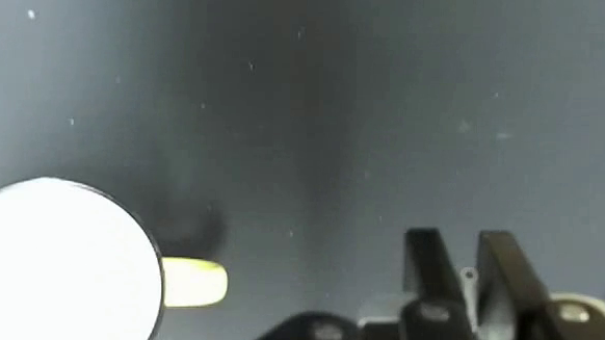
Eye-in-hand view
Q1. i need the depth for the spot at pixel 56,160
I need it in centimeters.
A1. Approximately 41 cm.

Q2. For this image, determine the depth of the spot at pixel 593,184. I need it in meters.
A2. The camera is 0.49 m from the spot at pixel 593,184.

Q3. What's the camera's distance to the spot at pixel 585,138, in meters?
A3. Depth: 0.49 m.

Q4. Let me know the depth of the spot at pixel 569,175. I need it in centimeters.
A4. About 48 cm.

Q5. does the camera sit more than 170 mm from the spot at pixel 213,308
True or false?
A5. true

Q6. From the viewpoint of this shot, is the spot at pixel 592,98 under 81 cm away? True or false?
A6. true

